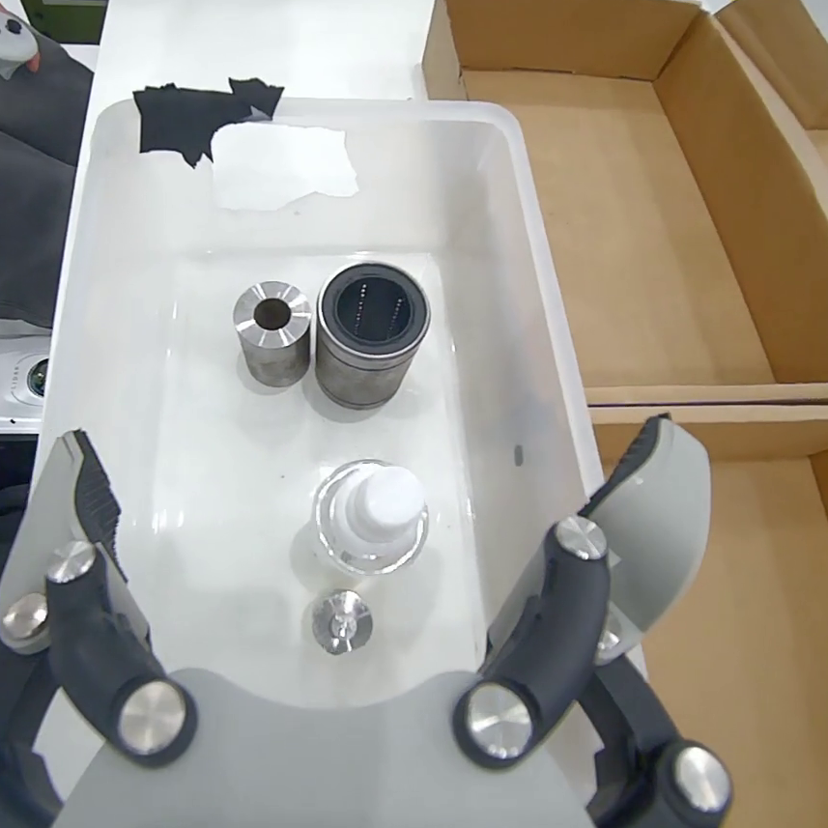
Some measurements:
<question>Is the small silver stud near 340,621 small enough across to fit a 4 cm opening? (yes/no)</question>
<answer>Yes</answer>
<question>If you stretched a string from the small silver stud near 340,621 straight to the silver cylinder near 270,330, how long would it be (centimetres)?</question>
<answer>About 13.4 cm</answer>
